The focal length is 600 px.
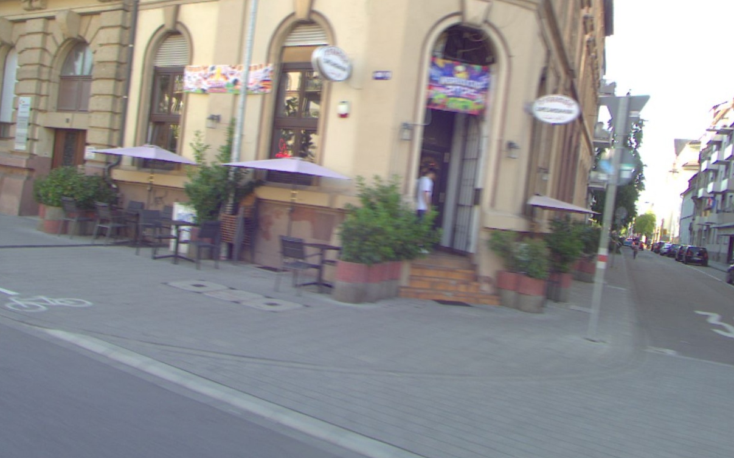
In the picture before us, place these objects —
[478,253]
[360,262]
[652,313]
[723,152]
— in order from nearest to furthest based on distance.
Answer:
[360,262] → [478,253] → [652,313] → [723,152]

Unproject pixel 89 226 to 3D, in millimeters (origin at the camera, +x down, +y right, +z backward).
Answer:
(-65, -6567, -14230)

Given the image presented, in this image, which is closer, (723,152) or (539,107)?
(539,107)

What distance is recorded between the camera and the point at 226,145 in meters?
13.1

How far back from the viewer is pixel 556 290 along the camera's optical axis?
13087 mm

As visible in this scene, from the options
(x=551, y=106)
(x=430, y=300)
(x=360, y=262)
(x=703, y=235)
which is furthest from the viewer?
(x=703, y=235)

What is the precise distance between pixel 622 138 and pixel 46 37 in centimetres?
1568

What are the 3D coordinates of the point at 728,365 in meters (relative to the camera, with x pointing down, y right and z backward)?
(1.94, 5.35, -8.88)

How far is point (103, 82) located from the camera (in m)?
15.3

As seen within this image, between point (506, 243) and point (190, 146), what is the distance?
748 centimetres

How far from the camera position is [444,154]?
1311 centimetres

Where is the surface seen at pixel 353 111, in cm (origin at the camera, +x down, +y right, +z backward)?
(-217, -26, -1141)

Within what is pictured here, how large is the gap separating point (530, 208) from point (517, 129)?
12.5ft

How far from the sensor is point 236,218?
39.5ft

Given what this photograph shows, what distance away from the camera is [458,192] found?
1244 cm

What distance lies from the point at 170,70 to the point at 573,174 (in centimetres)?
1815

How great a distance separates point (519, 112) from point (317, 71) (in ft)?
13.0

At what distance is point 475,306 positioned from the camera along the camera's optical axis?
35.6 ft

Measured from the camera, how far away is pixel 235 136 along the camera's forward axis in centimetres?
1289

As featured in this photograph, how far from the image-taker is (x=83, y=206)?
45.2ft

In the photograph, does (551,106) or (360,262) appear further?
(551,106)

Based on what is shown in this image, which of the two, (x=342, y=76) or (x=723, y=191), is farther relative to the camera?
(x=723, y=191)

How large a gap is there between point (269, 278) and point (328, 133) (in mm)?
2935
